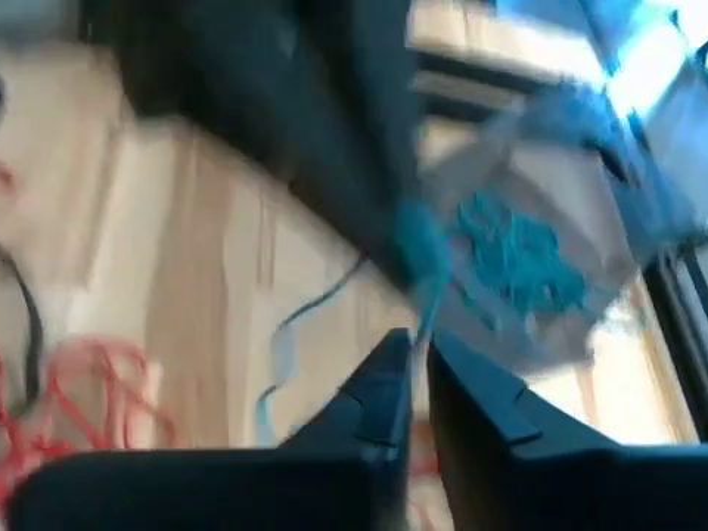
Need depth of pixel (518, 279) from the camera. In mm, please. About 328 mm.
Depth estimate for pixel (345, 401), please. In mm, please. Around 69 mm.
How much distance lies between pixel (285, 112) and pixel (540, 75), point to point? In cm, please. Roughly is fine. About 45 cm.
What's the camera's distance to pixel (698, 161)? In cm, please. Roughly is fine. Its depth is about 212 cm.
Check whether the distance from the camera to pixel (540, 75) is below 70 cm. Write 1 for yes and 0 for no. 1
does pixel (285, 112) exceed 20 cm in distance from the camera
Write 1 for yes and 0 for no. 0
